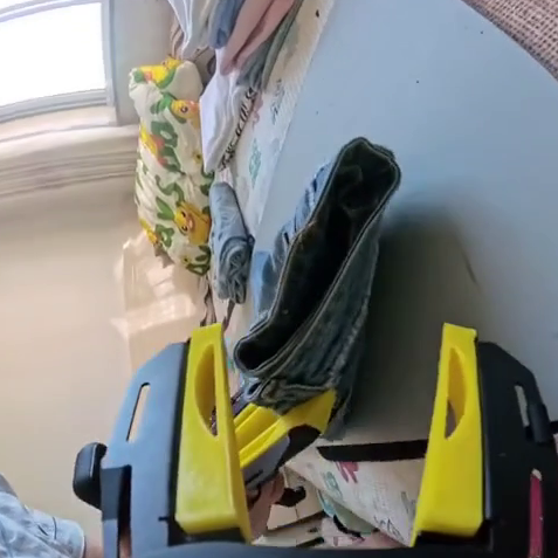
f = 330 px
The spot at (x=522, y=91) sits 11.3 centimetres from the camera.
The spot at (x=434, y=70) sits 16.7 centimetres from the camera.
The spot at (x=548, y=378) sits 10.9 centimetres from the camera.
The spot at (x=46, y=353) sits 195.6 centimetres from the camera.
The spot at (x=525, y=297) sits 12.2 centimetres from the camera.
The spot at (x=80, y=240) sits 224.6 centimetres from the camera.
